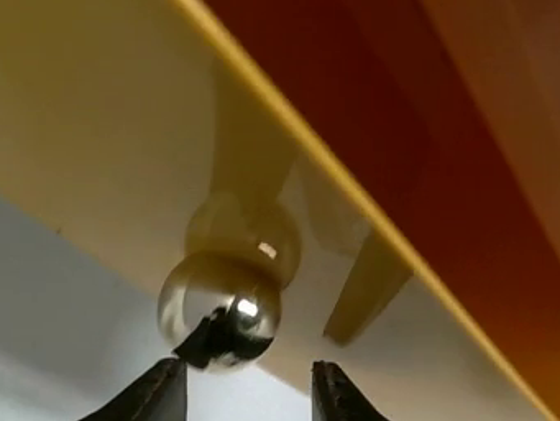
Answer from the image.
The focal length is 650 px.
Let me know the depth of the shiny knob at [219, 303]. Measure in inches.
Roughly 4.4 in from the viewpoint.
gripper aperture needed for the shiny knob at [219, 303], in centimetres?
roughly 2.2 cm
